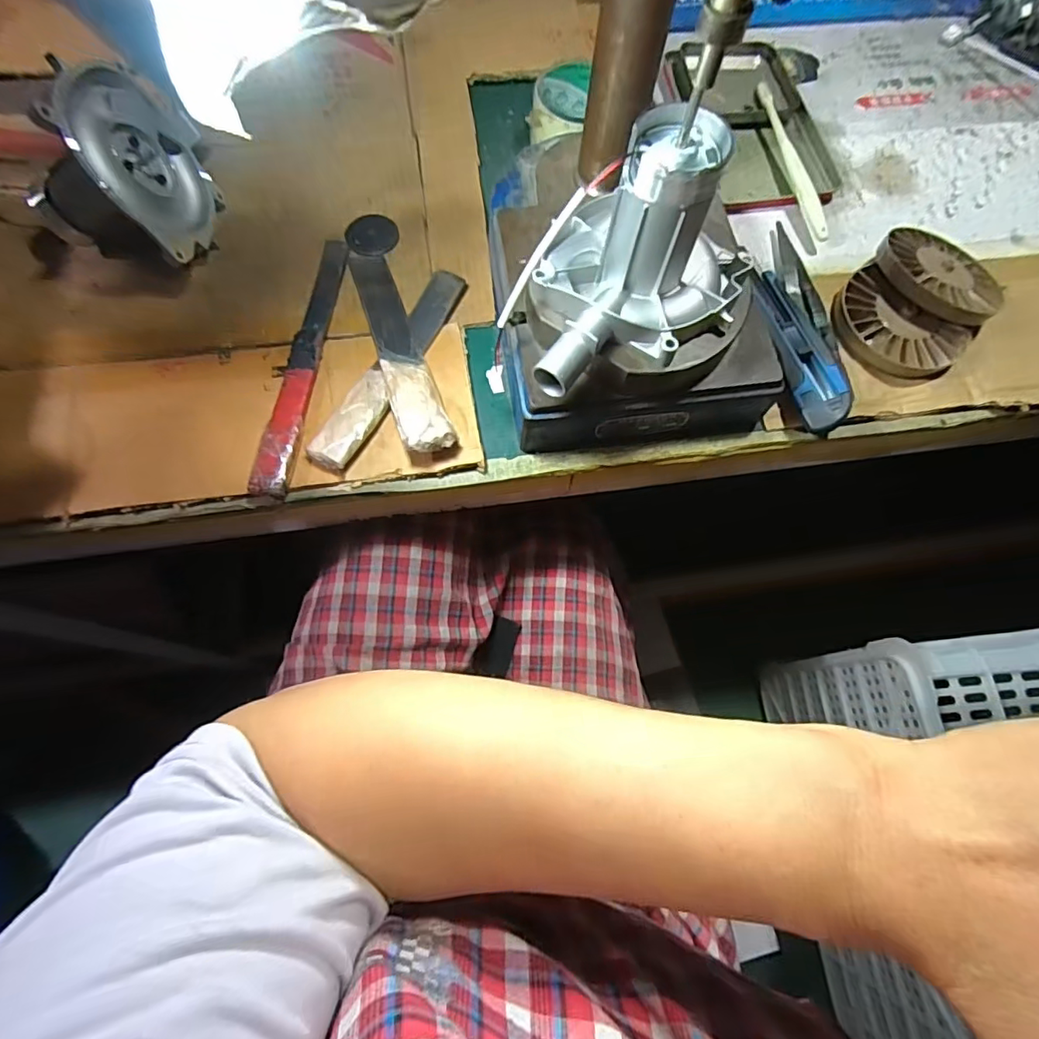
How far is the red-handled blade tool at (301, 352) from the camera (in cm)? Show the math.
Opposite edges: (333, 239), (265, 496)
Real span parallel to the image plane ≈ 19.9 cm
Apparent span = √((333 − 265)² + (496 − 239)²) = 266 px
Focal length ≈ 540 px
Depth = focal length × real span / apparent span = 540 × 19.9 / 266 = 40.4 cm
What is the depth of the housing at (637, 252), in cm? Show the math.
Opposite edges: (656, 105), (656, 374)
Real span parallel to the image plane ≈ 14.4 cm
Apparent span = 374 − 105 = 269 px
Depth = focal length × real span / apparent span = 540 × 14.4 / 269 = 28.9 cm
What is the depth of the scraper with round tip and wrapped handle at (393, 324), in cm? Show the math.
Opposite edges: (363, 216), (432, 455)
Real span parallel to the image plane ≈ 18.7 cm
Apparent span = √((432 − 363)² + (455 − 216)²) = 249 px
Depth = focal length × real span / apparent span = 540 × 18.7 / 249 = 40.6 cm
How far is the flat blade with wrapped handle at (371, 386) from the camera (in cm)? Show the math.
Opposite edges: (460, 276), (320, 466)
Real span parallel to the image plane ≈ 17.5 cm
Apparent span = √((460 − 320)² + (466 − 276)²) = 236 px
Depth = focal length × real span / apparent span = 540 × 17.5 / 236 = 40.0 cm
